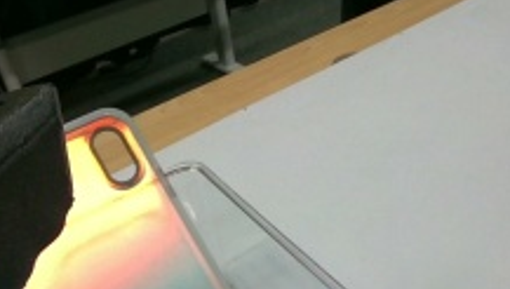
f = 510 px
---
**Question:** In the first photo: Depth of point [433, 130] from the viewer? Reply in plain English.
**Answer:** Along the camera's viewing axis, point [433, 130] is 36.8 centimeters out.

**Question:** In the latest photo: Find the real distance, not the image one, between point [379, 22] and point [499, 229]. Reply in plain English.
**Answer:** The distance separating point [379, 22] and point [499, 229] is roughly 36.1 centimeters.

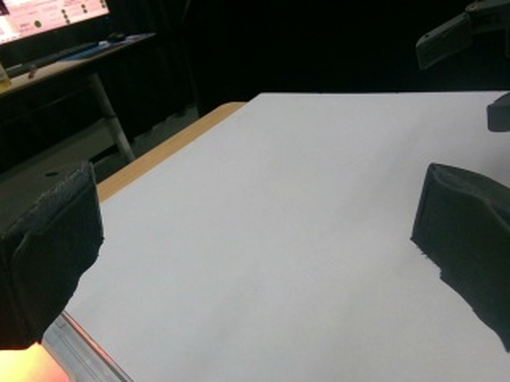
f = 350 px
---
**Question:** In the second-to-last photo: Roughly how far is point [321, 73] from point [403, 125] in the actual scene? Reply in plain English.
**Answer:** The Euclidean distance from point [321, 73] to point [403, 125] measures 11.0 centimeters.

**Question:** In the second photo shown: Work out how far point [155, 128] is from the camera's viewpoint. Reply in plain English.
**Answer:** From the lens, point [155, 128] is about 240.8 centimeters away.

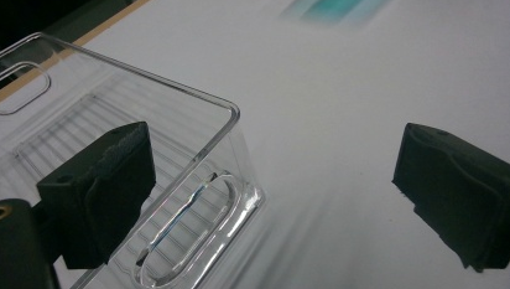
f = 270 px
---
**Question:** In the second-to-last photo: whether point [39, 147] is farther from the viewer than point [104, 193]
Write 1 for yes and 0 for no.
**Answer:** 1

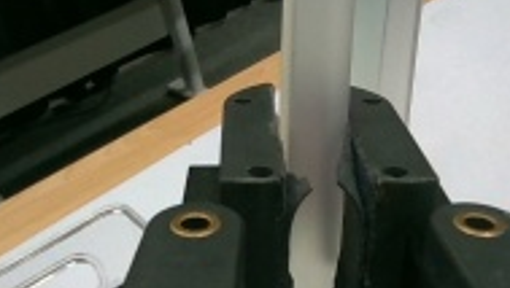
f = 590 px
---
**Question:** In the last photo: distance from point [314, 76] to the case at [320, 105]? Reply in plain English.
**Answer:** The Euclidean distance from point [314, 76] to the case at [320, 105] measures 0.5 centimeters.

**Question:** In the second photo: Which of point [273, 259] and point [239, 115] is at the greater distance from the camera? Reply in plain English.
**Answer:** Comparing how far point [273, 259] and point [239, 115] are from the camera, the farther is point [239, 115].

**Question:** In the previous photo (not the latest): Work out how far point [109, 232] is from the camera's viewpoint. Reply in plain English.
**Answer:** Measured from the camera, point [109, 232] is 6.9 centimeters away.

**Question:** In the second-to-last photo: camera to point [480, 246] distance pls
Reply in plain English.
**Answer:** Measured from the camera, point [480, 246] is 6.5 centimeters away.

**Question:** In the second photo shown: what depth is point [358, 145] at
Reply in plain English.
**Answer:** Seen from the camera, point [358, 145] lies at a depth of 43.5 centimeters.

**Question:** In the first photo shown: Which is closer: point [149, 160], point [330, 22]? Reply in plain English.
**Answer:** Between point [149, 160] and point [330, 22], the one that comes first in depth is point [149, 160].

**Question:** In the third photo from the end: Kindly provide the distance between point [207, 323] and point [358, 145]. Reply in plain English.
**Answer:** A straight line from point [207, 323] to point [358, 145] would be 28.7 centimeters long.

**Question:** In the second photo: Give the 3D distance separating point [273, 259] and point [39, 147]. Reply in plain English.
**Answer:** The distance separating point [273, 259] and point [39, 147] is roughly 167.7 centimeters.

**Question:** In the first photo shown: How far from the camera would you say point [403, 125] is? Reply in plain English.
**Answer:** The picture puts point [403, 125] at a depth of 37.6 centimeters.

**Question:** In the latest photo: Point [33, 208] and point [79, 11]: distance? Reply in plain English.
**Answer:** Measured point to point, point [33, 208] and point [79, 11] are 146.6 centimeters apart.

